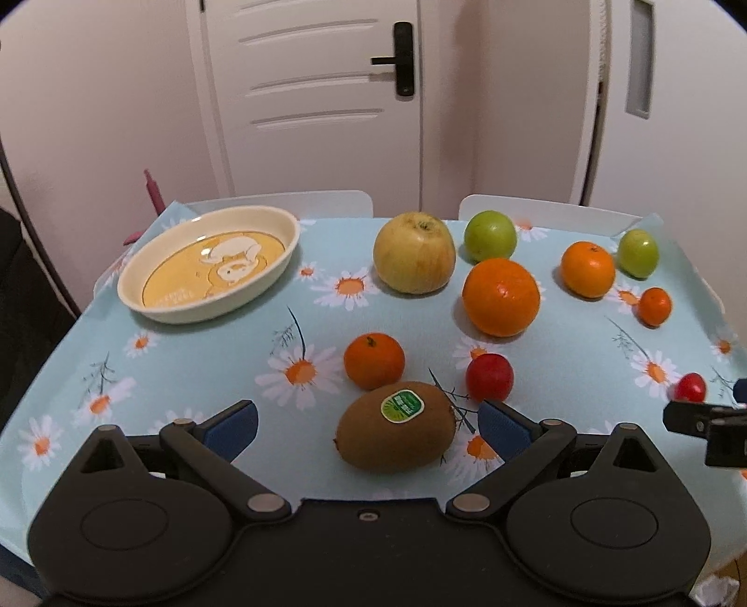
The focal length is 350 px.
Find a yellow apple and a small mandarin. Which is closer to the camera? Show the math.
Yellow apple: at (415, 252), depth ≈ 26.6 cm
Small mandarin: at (373, 359), depth ≈ 21.2 cm
Compare the depths: 21.2 < 26.6
Closer: small mandarin
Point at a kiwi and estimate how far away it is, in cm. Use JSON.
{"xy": [397, 431], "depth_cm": 16.3}
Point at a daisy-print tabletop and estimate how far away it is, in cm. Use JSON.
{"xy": [196, 373], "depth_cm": 24.0}
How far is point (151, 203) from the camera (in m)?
0.885
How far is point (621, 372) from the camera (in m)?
0.219
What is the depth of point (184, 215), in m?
0.400
